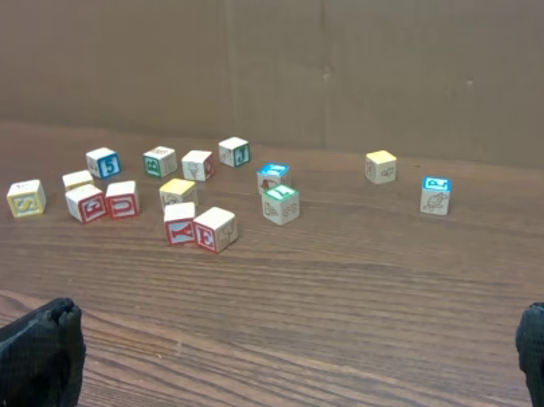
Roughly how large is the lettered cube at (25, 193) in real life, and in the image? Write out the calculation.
Real size ≈ 4.0 cm
Endpoints: (23, 181), (29, 216)
Size in pixels = √((29 − 23)² + (216 − 181)²) = 36 px
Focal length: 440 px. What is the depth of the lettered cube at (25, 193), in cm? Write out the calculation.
Depth = focal length × real size ÷ size in pixels = 440 × 4.0 ÷ 36 = 48.9 cm
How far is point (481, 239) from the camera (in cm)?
43.3
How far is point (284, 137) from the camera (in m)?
0.665
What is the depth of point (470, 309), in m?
0.348
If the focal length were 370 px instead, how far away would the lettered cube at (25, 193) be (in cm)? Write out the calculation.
Depth = focal length × real size ÷ size in pixels = 370 × 4.0 ÷ 36 = 41.1 cm
